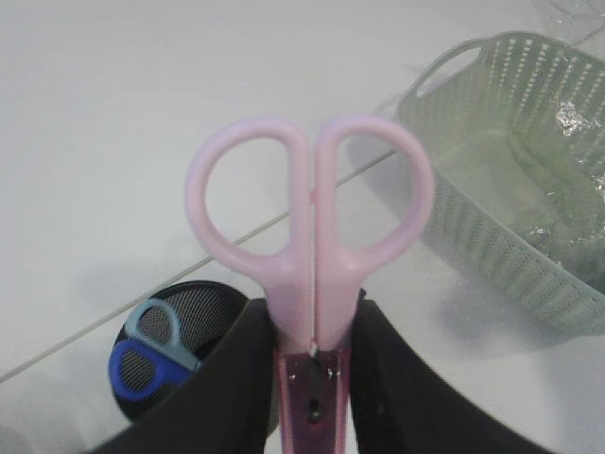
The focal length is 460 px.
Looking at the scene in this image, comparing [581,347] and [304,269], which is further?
[581,347]

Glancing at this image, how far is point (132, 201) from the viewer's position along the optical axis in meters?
0.42

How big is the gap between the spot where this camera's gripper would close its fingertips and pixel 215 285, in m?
0.15

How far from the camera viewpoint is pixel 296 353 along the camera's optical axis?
0.11 meters

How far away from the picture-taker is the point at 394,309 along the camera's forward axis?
0.35 meters

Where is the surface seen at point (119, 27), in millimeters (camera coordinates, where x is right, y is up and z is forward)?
(-220, 220, 562)

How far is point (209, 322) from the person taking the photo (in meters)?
0.28

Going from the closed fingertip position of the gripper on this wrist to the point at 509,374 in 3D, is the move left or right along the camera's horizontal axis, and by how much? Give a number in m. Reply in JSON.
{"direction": "right", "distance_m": 0.137}

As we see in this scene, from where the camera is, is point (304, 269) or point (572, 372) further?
point (572, 372)

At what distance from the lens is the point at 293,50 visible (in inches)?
20.14

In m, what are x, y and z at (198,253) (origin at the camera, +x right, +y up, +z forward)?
(-0.088, -0.035, 0.390)

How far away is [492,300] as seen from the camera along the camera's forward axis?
0.35 m

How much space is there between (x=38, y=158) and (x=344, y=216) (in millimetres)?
310

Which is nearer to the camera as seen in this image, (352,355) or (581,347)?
(352,355)

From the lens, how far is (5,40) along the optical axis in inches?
22.49

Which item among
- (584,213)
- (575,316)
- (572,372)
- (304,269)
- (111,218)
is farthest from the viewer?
(111,218)

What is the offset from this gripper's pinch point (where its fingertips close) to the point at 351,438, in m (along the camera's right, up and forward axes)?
(0.029, -0.118, 0.188)

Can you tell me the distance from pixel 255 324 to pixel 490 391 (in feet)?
0.88

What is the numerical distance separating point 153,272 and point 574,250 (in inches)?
12.68

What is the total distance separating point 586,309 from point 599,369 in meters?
0.08

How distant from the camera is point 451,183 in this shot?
0.952ft

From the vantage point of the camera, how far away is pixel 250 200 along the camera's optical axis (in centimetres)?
41.2

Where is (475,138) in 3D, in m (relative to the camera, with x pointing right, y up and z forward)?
(0.153, 0.064, 0.414)

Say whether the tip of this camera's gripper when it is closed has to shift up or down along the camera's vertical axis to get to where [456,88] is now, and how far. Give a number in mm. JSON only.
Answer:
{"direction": "up", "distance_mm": 129}

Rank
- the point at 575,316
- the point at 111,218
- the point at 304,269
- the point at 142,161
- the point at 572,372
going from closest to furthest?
the point at 304,269 → the point at 575,316 → the point at 572,372 → the point at 111,218 → the point at 142,161

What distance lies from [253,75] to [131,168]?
16.1cm

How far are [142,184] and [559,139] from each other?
1.182 ft
